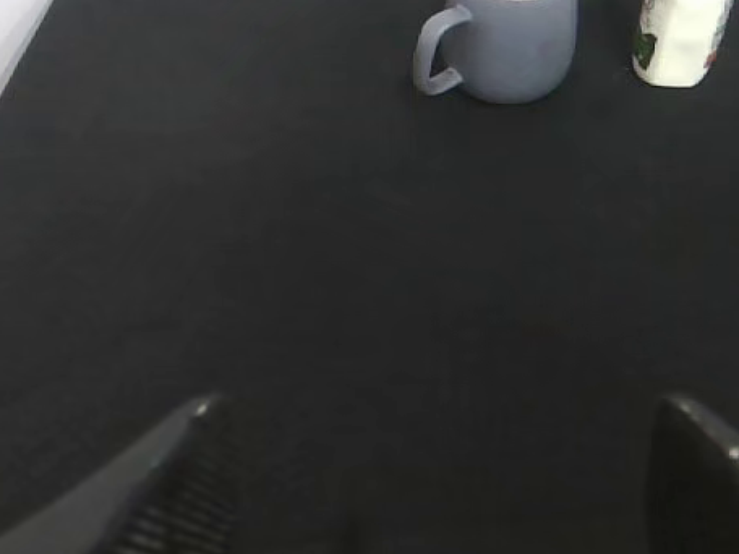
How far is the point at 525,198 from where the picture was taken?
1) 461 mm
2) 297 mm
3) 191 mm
1
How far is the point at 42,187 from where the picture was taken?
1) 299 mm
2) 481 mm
2
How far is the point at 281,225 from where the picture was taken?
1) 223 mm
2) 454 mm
2
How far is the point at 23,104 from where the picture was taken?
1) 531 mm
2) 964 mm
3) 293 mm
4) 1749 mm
1
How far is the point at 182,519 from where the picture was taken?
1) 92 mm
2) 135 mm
1
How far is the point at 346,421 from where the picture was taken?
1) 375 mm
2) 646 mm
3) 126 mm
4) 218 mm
1
